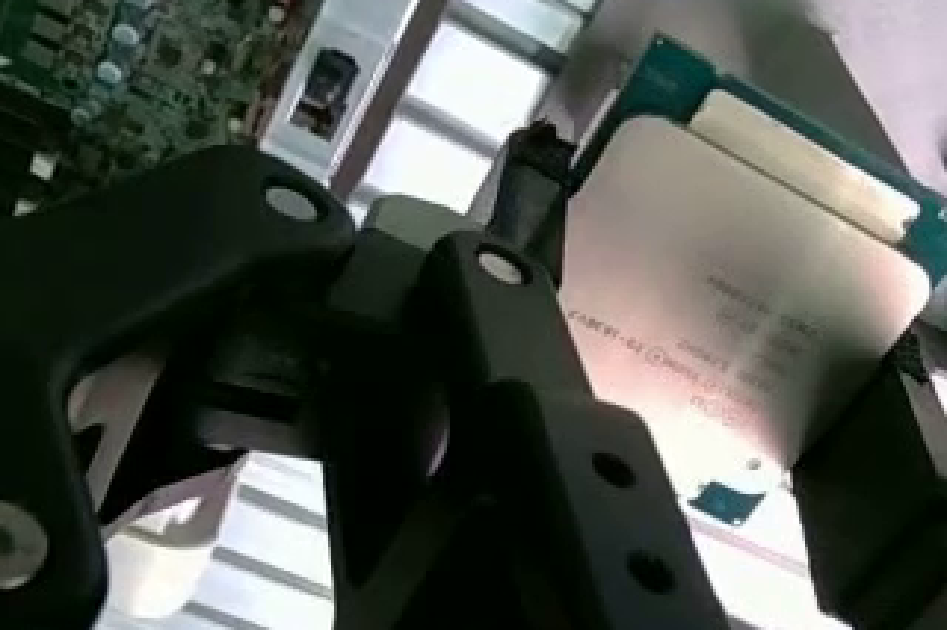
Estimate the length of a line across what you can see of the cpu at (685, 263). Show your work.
Real size ~ 4.4 cm
Edges: (575, 189), (862, 383)
Size in the image = sqrt((862 - 575)**2 + (383 - 189)**2) = 346 px
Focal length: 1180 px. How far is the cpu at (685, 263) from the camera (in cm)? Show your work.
Depth = focal length * real size / size in the image = 1180 * 4.4 / 346 = 15.0 cm
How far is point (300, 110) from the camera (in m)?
0.25
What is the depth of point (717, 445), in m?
0.15
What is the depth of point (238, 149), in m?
0.11
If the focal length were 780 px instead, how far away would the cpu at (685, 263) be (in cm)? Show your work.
Depth = focal length * real size / size in the image = 780 * 4.4 / 346 = 9.9 cm
